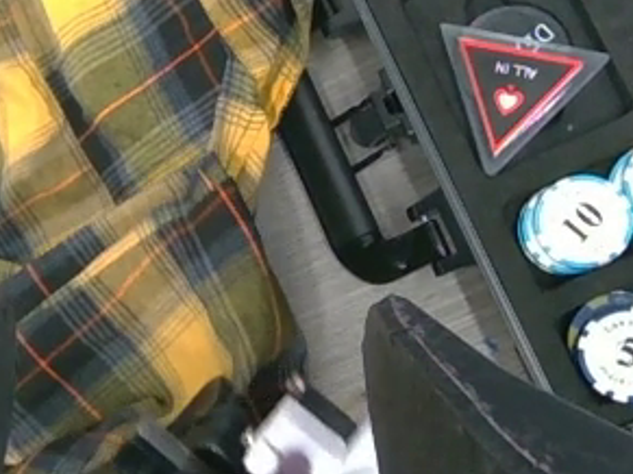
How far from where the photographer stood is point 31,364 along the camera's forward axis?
1.452 ft

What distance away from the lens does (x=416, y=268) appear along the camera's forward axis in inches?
16.94

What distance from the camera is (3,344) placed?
5.42 inches

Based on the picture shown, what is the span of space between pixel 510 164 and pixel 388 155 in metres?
0.073

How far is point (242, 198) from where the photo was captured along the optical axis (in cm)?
43.0

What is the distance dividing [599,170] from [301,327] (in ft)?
0.517

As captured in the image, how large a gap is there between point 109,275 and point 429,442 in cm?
35.0

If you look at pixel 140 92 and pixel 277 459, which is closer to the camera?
pixel 277 459

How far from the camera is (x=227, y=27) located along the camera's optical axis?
0.429m

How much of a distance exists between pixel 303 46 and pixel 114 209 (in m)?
0.121

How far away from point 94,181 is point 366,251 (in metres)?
0.150

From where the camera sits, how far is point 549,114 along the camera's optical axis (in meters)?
0.414

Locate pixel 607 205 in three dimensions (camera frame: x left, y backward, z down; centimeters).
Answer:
(-12.1, -41.1, -1.4)

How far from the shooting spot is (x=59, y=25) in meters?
0.462

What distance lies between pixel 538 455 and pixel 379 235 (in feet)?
1.192

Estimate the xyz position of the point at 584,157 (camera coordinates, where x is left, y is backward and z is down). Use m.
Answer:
(-0.111, -0.408, -0.034)

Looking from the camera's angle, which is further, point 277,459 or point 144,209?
point 144,209

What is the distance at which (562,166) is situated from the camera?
1.345ft

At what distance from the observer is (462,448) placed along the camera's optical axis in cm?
9.7

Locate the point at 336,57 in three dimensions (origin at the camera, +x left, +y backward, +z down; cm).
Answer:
(-0.9, -48.0, -9.1)
